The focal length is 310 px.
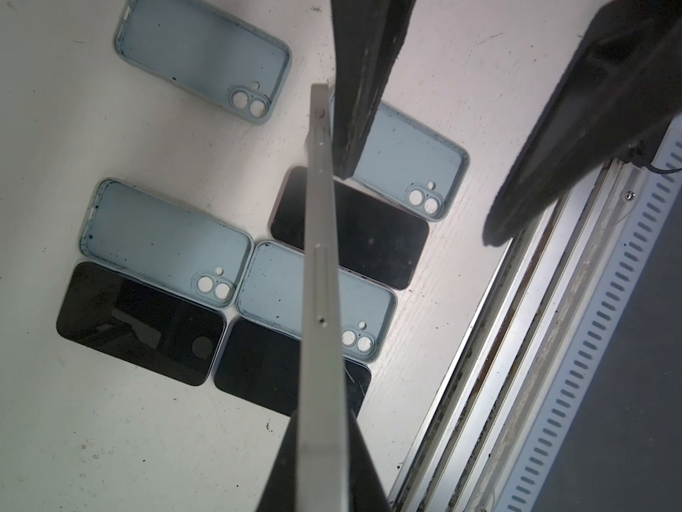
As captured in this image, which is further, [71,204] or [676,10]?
[71,204]

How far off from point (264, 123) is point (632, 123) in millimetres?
272

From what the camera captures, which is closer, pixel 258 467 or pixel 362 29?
pixel 362 29

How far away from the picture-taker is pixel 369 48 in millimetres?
80

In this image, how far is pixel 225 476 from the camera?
31.2cm

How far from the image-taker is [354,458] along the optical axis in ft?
0.24

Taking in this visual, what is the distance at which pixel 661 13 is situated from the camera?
66 mm

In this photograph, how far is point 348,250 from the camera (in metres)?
0.30

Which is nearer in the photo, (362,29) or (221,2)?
(362,29)

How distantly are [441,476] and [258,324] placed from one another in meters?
0.25

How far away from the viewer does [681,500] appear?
380 mm

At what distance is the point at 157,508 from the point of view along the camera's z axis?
0.31m

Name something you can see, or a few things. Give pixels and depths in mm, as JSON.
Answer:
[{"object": "empty cases", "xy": [166, 236], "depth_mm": 285}]

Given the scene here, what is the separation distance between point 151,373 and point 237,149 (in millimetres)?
221

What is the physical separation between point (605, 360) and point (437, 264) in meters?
0.21

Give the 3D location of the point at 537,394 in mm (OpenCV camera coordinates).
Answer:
(209, 138, 347)

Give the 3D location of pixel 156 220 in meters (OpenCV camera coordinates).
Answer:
(-0.175, -0.032, 0.283)

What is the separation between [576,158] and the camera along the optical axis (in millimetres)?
79
